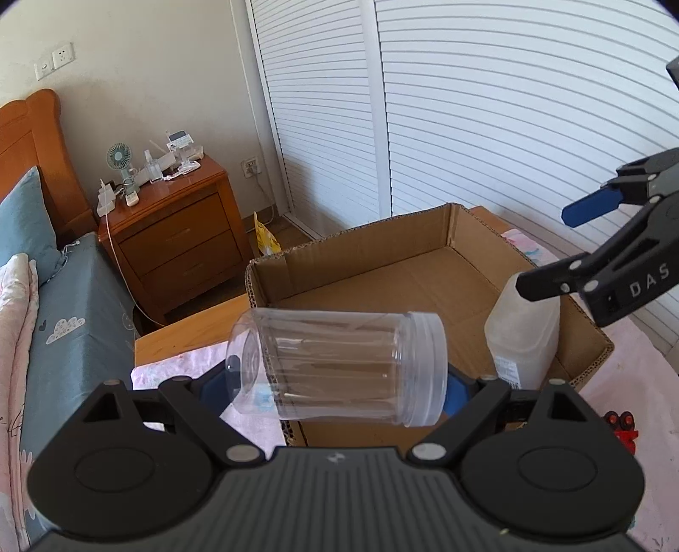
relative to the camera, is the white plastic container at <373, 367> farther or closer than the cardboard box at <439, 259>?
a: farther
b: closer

b

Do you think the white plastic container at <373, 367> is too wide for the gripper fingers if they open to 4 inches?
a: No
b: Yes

a

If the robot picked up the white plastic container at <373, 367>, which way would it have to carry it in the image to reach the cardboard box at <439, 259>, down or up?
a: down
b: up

b

